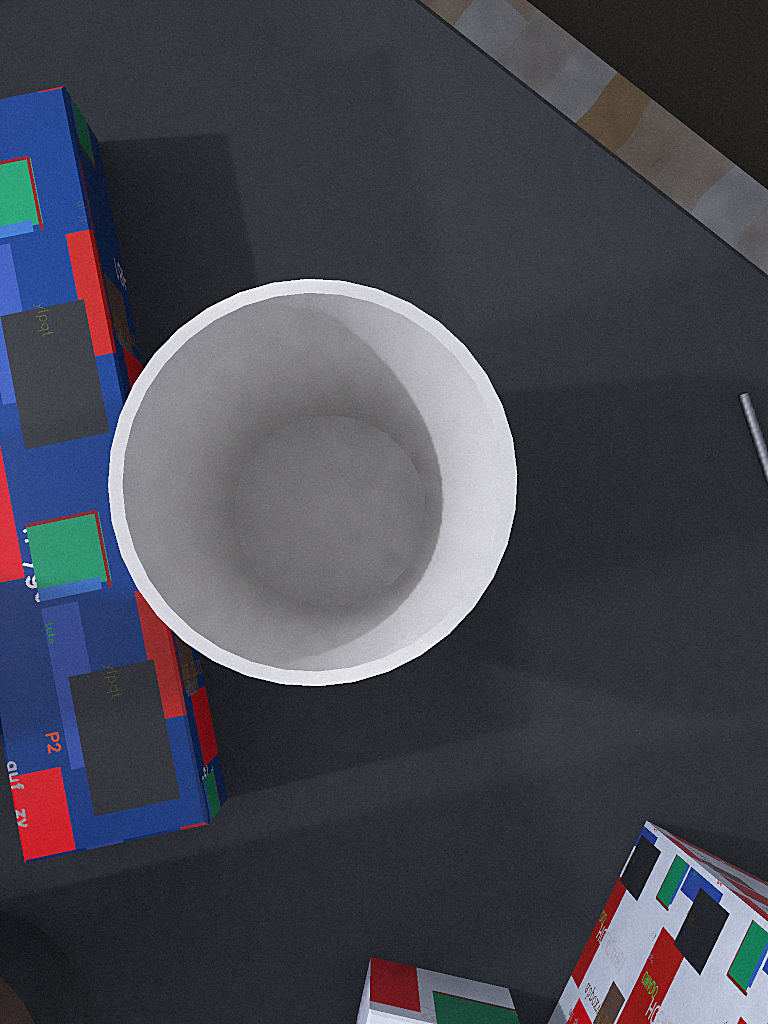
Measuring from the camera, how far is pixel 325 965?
334 millimetres

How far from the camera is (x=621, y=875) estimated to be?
334mm

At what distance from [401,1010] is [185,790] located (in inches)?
2.99

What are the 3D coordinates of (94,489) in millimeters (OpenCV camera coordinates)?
(-74, -6, 304)

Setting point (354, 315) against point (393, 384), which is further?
point (393, 384)

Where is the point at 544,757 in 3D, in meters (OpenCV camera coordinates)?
(0.045, 0.069, 0.338)

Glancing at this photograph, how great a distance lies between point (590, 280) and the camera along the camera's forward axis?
0.348 metres

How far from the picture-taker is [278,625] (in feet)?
0.966

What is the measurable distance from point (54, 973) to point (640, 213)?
0.879 feet

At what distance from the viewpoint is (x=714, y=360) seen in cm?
34.7

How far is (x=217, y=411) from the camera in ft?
0.970

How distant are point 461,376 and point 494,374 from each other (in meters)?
0.090

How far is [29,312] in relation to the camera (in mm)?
307

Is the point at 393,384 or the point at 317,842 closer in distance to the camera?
the point at 393,384

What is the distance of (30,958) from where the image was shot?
12.40 inches

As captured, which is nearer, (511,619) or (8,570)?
(8,570)

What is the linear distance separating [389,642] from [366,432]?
95 millimetres
